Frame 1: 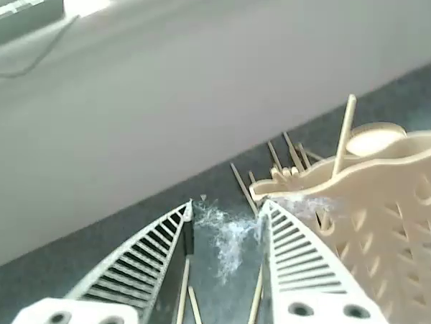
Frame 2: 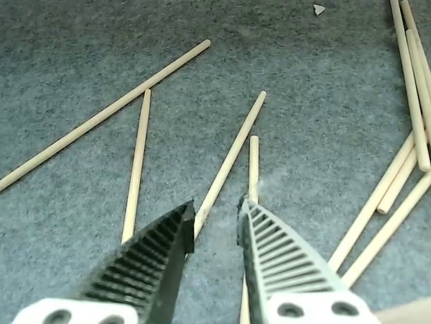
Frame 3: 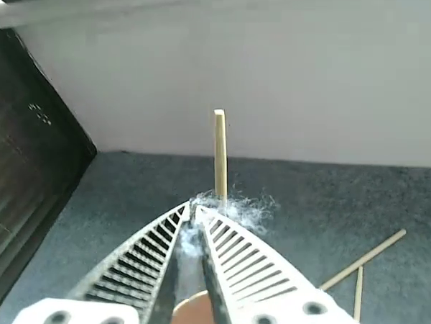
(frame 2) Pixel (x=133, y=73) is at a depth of 0.22 m.
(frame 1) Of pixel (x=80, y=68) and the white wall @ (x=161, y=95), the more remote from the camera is the white wall @ (x=161, y=95).
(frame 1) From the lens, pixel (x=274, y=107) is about 0.55 m away.
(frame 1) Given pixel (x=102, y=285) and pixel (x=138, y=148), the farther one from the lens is pixel (x=138, y=148).
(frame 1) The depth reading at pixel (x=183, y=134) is 0.52 m.
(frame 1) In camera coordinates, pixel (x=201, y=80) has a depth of 0.48 m.
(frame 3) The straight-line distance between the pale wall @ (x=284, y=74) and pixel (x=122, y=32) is 0.20 m.
